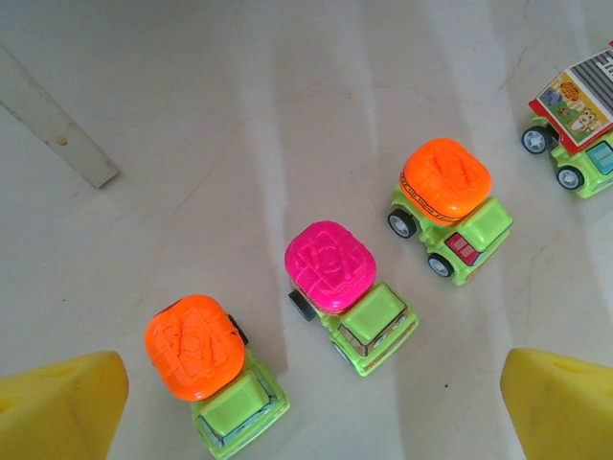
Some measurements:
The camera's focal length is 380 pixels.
- Can you tell me which is farther away, the spot at pixel (x=138, y=155) or the white bar @ (x=57, y=125)? Reply in plain English.
- That's the spot at pixel (x=138, y=155).
- Seen from the camera, which is farther off, the spot at pixel (x=369, y=60) or the picture roof @ (x=578, y=115)? Reply in plain English.
- The spot at pixel (x=369, y=60) is more distant.
- Is the distance from the camera to the spot at pixel (x=329, y=399) smaller than the distance from the camera to the spot at pixel (x=111, y=86)?
- Yes.
- Is the spot at pixel (x=147, y=287) nearer than 8 cm to the camera or not?
- No.
